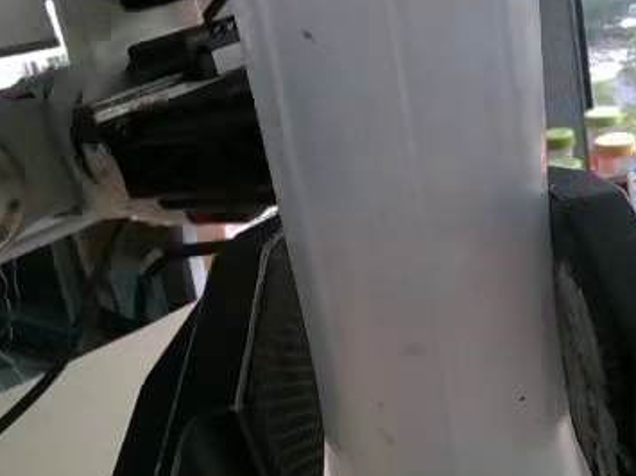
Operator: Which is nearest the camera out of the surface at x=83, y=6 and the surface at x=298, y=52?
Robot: the surface at x=298, y=52
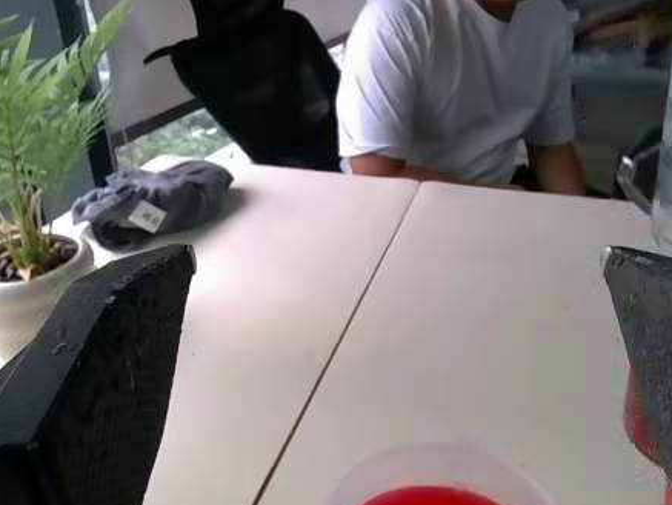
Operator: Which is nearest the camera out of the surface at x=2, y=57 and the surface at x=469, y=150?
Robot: the surface at x=2, y=57
